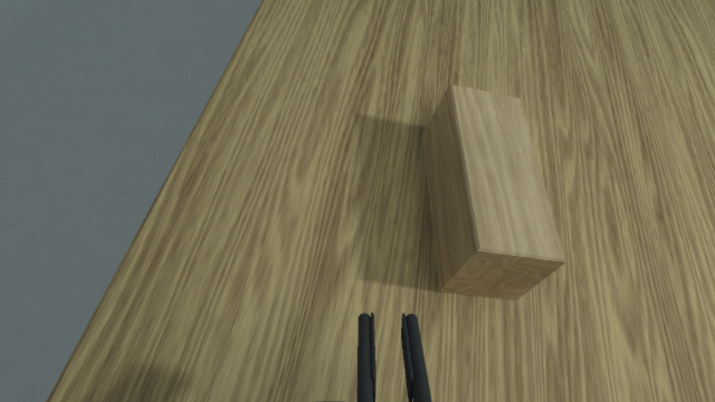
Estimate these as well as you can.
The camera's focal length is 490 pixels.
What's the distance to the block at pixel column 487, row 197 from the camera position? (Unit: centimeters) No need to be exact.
roughly 25cm
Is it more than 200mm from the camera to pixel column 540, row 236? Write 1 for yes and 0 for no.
1
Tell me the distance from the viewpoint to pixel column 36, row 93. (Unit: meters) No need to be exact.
roughly 1.05m
